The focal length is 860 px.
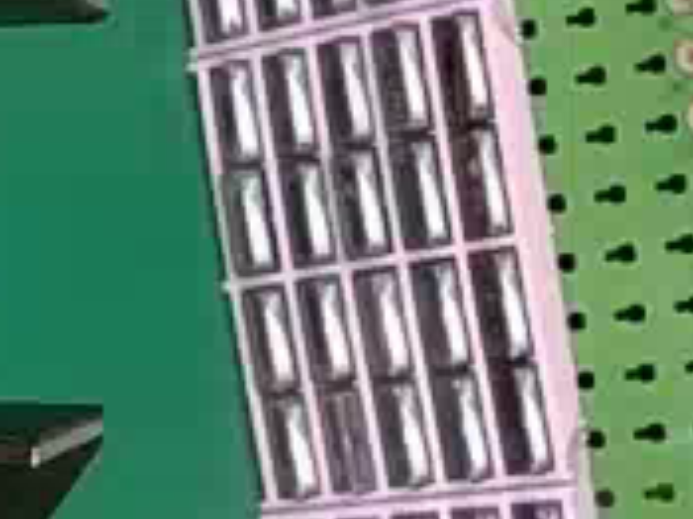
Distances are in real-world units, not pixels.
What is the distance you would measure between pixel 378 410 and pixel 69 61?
296 mm

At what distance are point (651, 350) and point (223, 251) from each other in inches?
13.73

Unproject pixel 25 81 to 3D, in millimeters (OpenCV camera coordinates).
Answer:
(-165, -94, 469)

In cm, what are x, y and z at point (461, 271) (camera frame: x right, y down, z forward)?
(7.8, 0.8, 57.3)

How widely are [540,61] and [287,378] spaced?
0.330 meters

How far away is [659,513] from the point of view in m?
0.686

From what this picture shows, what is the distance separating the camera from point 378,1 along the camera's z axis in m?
0.587

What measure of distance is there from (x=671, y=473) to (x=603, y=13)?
1.258ft

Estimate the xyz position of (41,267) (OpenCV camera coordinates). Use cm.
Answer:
(-15.2, 0.3, 46.1)

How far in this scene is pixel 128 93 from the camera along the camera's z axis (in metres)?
0.555

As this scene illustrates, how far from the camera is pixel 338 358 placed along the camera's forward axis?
0.609 m

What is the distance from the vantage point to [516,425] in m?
0.574

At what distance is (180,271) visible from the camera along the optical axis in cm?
58.5

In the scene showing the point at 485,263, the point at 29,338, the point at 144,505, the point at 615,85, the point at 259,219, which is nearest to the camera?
the point at 29,338

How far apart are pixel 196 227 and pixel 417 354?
0.176 meters

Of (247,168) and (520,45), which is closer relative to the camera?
(247,168)

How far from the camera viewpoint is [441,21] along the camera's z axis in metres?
0.568

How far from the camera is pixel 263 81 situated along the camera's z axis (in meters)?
0.613

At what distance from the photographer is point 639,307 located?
699 millimetres

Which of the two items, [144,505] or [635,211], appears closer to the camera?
[144,505]

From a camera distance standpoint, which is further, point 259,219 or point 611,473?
point 611,473

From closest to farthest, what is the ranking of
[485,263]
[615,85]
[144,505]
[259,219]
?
1. [144,505]
2. [485,263]
3. [259,219]
4. [615,85]

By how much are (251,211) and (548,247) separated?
23.8 cm
